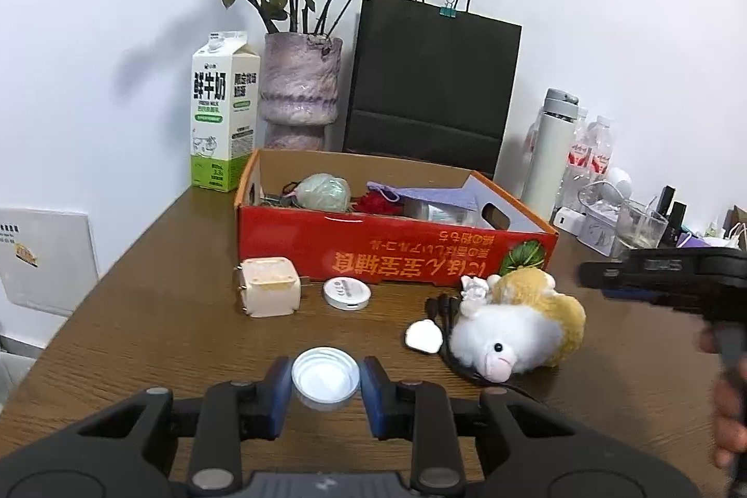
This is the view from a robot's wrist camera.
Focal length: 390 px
Q: Give the pixel coordinates of the red cardboard box.
A: 383,256
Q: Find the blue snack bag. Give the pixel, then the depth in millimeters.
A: Not in this picture.
Q: What's the camera depth reading for the white bottle cap @ 325,383 (millimeters)?
A: 134 millimeters.
Q: Locate a black paper bag and estimate the distance from the camera (millimeters).
A: 430,80, 526 millimeters
